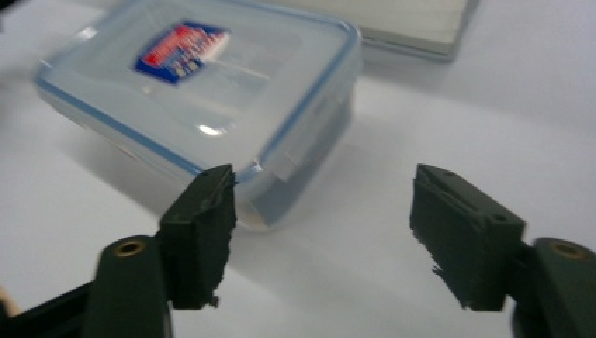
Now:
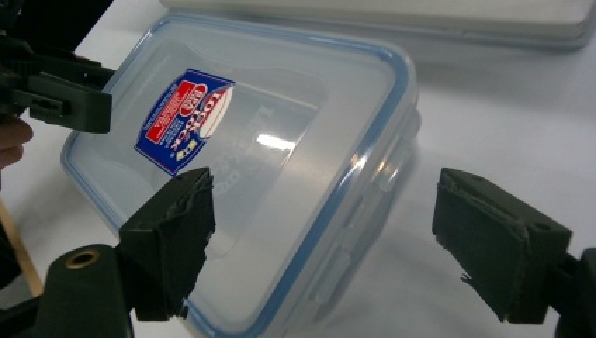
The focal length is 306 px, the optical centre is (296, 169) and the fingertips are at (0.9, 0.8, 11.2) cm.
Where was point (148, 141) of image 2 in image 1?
[146, 63]
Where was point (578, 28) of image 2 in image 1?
[448, 47]
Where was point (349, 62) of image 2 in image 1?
[318, 28]
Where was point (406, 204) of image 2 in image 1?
[346, 147]
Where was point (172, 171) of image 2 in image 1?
[173, 83]
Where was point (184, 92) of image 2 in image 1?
[182, 32]
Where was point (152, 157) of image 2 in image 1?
[150, 73]
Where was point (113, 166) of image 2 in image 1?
[103, 82]
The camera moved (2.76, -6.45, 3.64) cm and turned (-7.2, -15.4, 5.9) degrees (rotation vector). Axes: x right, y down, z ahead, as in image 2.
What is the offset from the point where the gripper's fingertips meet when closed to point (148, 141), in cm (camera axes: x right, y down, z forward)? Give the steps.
Same point in image 1: (146, 63)
Lens distortion: small
Without the rotation = (146, 63) rotated by (7.2, 15.4, -5.9) degrees = (222, 42)
Parallax in y = 42 − 141 = -99 px
Pixels from centre = 42 − 169 = -127 px
Depth = (focal length × move down − pixels from centre × move ahead) ÷ parallax = (306 × (-6.45) − (-127) × 3.64) ÷ (-99) = (-1973.7 − (-462.28)) ÷ (-99) = -1511.42 ÷ (-99) = 15.3 cm
Right of the camera = (x − centre x) × depth ÷ focal length = (148 − 296) × 15.3 ÷ 306 = -7.4 cm
Down from the camera = (y − centre y) × depth ÷ focal length = (141 − 169) × 15.3 ÷ 306 = -1.4 cm
From the fingertips = (right, down, depth) − fingertips = (-7.4, -1.4, 15.3) − (0.9, 0.8, 11.2) = (-8.3, -2.2, 4.1) cm
If I closed now, would that point be between the fingertips? no
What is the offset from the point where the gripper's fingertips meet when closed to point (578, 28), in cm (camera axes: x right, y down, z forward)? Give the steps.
Same point in image 1: (448, 47)
Lens distortion: small
Without the rotation = (448, 47) rotated by (7.2, 15.4, -5.9) degrees = (566, -56)
Parallax in y = -56 − 28 = -84 px
Pixels from centre = -56 − 169 = -225 px
Depth = (focal length × move down − pixels from centre × move ahead) ÷ parallax = (306 × (-6.45) − (-225) × 3.64) ÷ (-84) = (-1973.7 − (-819)) ÷ (-84) = -1154.7 ÷ (-84) = 13.7 cm
Right of the camera = (x − centre x) × depth ÷ focal length = (578 − 296) × 13.7 ÷ 306 = 12.6 cm
Down from the camera = (y − centre y) × depth ÷ focal length = (28 − 169) × 13.7 ÷ 306 = -6.3 cm
From the fingertips = (right, down, depth) − fingertips = (12.6, -6.3, 13.7) − (0.9, 0.8, 11.2) = (11.7, -7.1, 2.5) cm
If I closed now, would that point be between the fingertips? no
